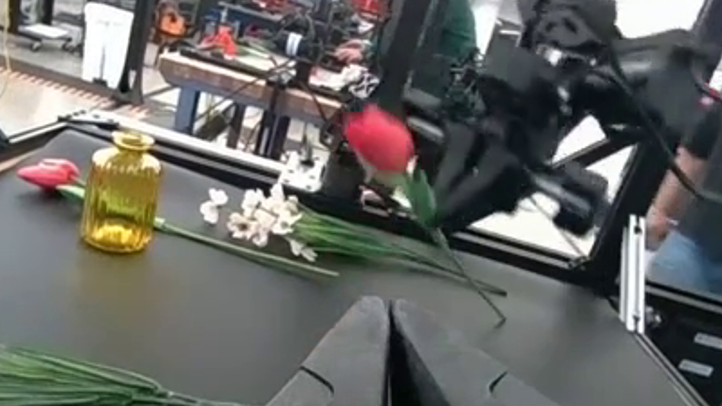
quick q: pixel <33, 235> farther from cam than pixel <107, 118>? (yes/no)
no
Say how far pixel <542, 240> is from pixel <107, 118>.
about 0.644 metres
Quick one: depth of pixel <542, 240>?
about 0.855 metres
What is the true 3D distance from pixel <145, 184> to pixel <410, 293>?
about 0.276 metres
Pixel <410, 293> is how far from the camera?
about 0.593 metres
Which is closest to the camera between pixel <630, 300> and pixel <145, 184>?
pixel <145, 184>
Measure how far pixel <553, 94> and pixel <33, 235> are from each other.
about 0.436 metres
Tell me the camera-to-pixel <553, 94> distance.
about 0.438 metres
